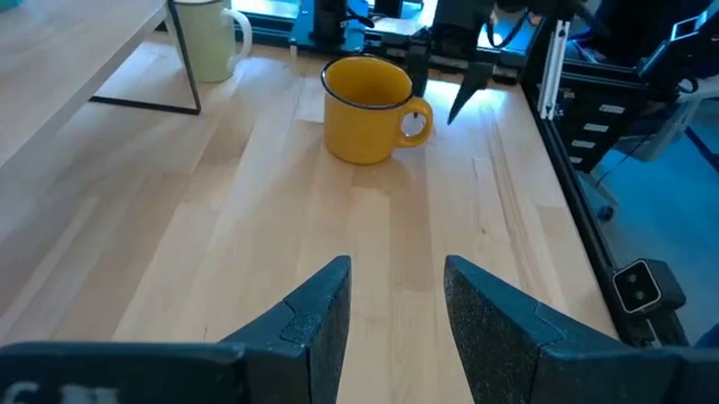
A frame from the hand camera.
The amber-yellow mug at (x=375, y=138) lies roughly 34.8 centimetres from the fingertips.
